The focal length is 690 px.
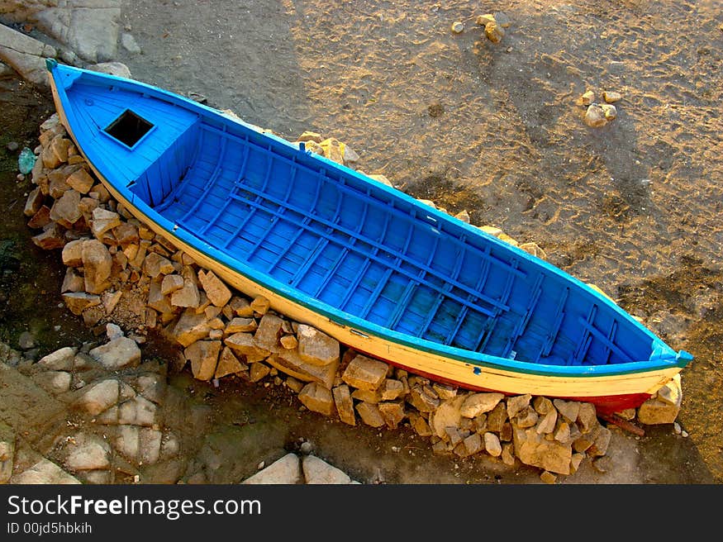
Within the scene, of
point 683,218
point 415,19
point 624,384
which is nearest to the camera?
point 624,384

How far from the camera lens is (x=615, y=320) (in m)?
10.1

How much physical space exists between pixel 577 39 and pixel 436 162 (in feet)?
15.4

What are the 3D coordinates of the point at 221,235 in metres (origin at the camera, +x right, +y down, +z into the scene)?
(-2.39, -0.62, 11.87)

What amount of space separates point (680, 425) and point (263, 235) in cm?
752

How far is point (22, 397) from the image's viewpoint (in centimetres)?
1015

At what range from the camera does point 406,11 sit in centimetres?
1602

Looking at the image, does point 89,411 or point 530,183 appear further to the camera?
point 530,183

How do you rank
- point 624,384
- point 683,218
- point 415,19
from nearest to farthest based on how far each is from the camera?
1. point 624,384
2. point 683,218
3. point 415,19

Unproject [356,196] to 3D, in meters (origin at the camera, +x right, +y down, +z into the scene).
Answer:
(-0.08, -1.26, 11.67)

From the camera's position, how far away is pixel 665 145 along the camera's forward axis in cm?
1422

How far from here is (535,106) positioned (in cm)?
1467

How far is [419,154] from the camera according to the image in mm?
14171

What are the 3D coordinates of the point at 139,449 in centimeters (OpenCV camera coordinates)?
(-332, 266, 1033)

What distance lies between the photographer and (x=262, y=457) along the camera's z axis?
1072 centimetres

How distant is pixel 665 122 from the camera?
14.5 meters

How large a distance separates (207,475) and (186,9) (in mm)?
10636

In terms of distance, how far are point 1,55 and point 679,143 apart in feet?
45.3

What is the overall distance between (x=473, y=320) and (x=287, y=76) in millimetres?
7292

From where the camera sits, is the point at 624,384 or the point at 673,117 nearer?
the point at 624,384

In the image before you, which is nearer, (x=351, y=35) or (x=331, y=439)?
(x=331, y=439)

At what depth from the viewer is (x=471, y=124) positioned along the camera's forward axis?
14491 millimetres

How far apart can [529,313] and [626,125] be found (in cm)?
596
